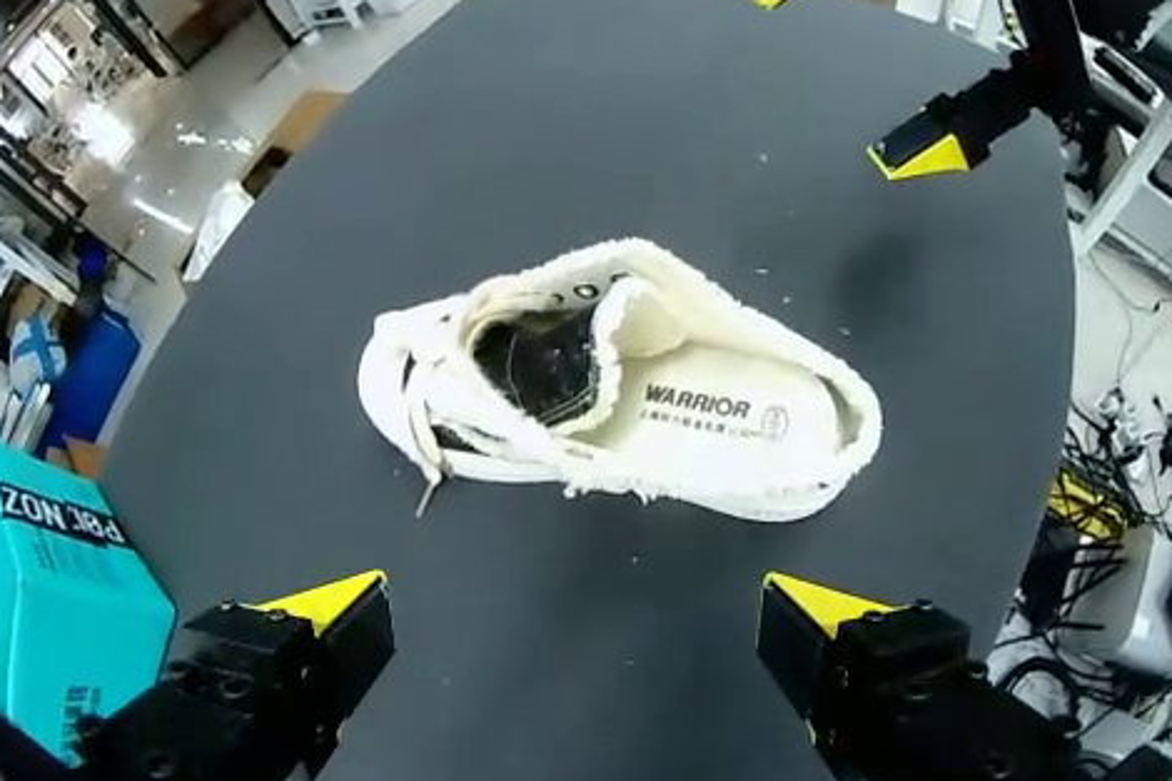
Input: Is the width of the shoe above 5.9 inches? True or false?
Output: false
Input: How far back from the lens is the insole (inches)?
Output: 9.7
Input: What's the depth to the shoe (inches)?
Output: 6.9
